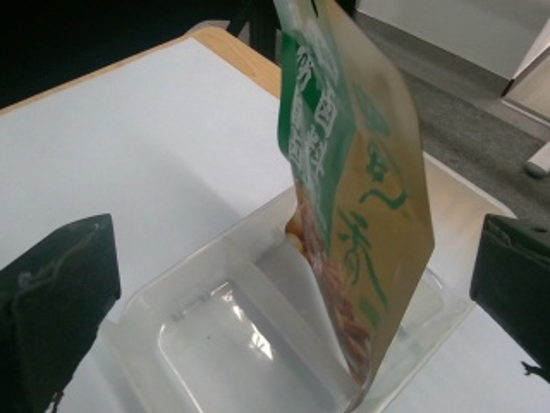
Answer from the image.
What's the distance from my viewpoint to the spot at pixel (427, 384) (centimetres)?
26.3 centimetres
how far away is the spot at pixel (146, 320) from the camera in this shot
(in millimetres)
267 millimetres
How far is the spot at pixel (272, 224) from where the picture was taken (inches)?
11.9 inches
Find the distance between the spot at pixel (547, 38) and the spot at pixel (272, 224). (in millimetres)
1702 millimetres
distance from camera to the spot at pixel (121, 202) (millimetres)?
346 millimetres
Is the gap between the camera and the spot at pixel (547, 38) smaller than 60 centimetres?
no
